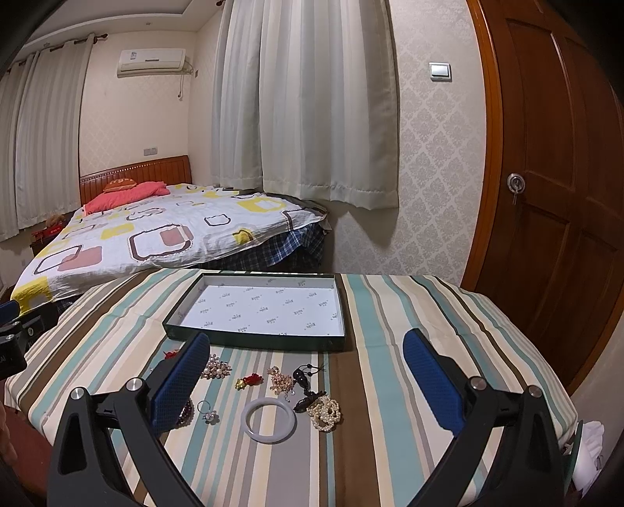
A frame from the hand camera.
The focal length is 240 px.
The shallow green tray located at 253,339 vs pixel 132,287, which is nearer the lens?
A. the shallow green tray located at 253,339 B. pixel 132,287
A. the shallow green tray located at 253,339
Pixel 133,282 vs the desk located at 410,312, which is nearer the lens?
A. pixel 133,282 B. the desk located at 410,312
B. the desk located at 410,312
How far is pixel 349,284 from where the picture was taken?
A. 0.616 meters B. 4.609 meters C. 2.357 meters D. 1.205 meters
A. 0.616 meters
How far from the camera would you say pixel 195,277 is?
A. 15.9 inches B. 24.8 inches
B. 24.8 inches
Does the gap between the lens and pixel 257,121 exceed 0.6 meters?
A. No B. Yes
B. Yes
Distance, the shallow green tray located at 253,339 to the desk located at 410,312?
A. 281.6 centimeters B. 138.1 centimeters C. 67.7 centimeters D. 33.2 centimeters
D. 33.2 centimeters
